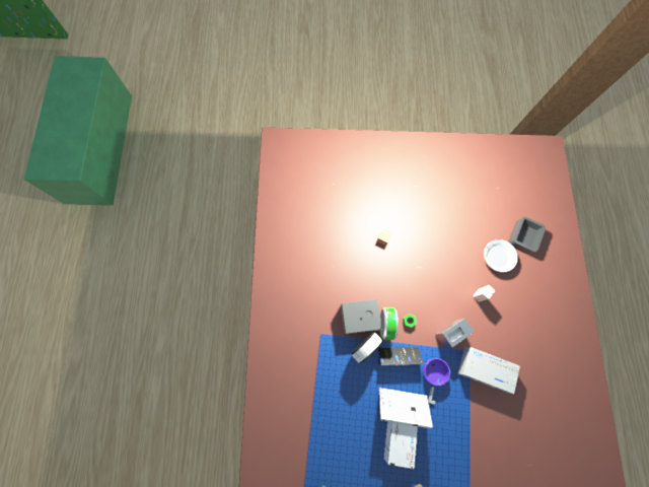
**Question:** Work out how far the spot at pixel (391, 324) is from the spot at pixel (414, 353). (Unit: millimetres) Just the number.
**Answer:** 124

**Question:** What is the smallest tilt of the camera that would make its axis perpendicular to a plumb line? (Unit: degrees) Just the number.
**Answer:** 74

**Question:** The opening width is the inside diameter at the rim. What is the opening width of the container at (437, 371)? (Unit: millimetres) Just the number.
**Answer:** 64

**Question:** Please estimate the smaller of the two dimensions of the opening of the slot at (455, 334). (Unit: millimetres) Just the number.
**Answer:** 21

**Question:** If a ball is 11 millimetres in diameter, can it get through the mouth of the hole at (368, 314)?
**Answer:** Yes.

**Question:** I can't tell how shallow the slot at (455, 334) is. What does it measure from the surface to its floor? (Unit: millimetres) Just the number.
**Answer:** 11

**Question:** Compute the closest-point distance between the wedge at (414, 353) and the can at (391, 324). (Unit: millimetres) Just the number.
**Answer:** 31

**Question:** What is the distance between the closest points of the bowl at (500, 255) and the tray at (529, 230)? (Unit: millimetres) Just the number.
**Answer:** 11

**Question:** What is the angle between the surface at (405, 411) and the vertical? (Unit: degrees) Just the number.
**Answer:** 44

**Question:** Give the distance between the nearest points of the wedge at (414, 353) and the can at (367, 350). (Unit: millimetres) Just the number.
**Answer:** 14

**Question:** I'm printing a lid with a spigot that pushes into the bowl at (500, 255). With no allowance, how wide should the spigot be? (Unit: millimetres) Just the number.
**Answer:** 94

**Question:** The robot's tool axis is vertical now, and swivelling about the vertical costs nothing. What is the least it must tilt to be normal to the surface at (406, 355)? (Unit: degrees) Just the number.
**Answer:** 38

